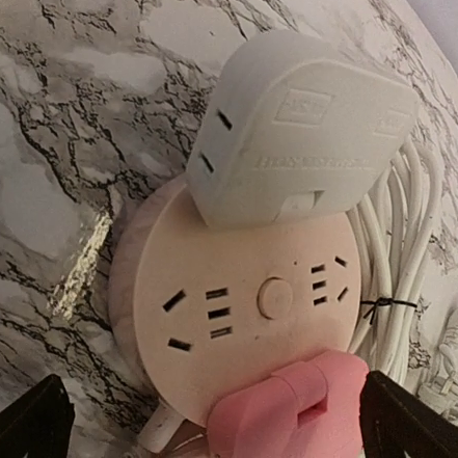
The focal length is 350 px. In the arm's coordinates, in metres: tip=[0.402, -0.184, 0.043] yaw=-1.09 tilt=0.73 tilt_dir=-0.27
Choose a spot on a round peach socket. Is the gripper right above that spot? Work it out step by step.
Round peach socket: pixel (237, 312)
Going straight down, the gripper lands at: (202, 389)
Offset right in the picture ≈ 0.013 m
Offset up in the picture ≈ 0.023 m
Picture right, in the arm's axes = (cos(yaw), sin(yaw)) = (cos(-1.09), sin(-1.09)) = (0.462, -0.887)
Picture up, in the arm's axes = (-sin(yaw), cos(yaw)) = (0.887, 0.462)
Move = offset right · picture right + offset up · picture up = 0.013 · (0.462, -0.887) + 0.023 · (0.887, 0.462) = (0.026, -0.001) m
Target = tip + move = (0.402, -0.184) + (0.026, -0.001) = (0.428, -0.185) m
Length of the move = √(0.026² + (-0.001)²) = 0.026 m
Lined up (within 0.02 m)? 0.026 ≥ 0.02, so no
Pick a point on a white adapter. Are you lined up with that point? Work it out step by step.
White adapter: pixel (298, 130)
Going straight down, the gripper lands at: (202, 389)
Offset right in the picture ≈ 0.012 m
Offset up in the picture ≈ 0.074 m
Picture right, in the arm's axes = (cos(yaw), sin(yaw)) = (cos(-1.09), sin(-1.09)) = (0.462, -0.887)
Picture up, in the arm's axes = (-sin(yaw), cos(yaw)) = (0.887, 0.462)
Move = offset right · picture right + offset up · picture up = 0.012 · (0.462, -0.887) + 0.074 · (0.887, 0.462) = (0.071, 0.024) m
Target = tip + move = (0.402, -0.184) + (0.071, 0.024) = (0.473, -0.160) m
Length of the move = √(0.071² + 0.024²) = 0.075 m
Lined up (within 0.02 m)? 0.075 ≥ 0.02, so no
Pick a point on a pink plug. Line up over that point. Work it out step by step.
Pink plug: pixel (292, 416)
Going straight down, the gripper lands at: (202, 389)
Offset right in the picture ≈ 0.024 m
Offset up in the picture ≈ -0.010 m
Picture right, in the arm's axes = (cos(yaw), sin(yaw)) = (cos(-1.09), sin(-1.09)) = (0.462, -0.887)
Picture up, in the arm's axes = (-sin(yaw), cos(yaw)) = (0.887, 0.462)
Move = offset right · picture right + offset up · picture up = 0.024 · (0.462, -0.887) + (-0.010) · (0.887, 0.462) = (0.002, -0.026) m
Target = tip + move = (0.402, -0.184) + (0.002, -0.026) = (0.404, -0.210) m
Length of the move = √(0.002² + (-0.026)²) = 0.026 m
Lined up to begin with (within 0.02 m)? 0.026 ≥ 0.02, so no
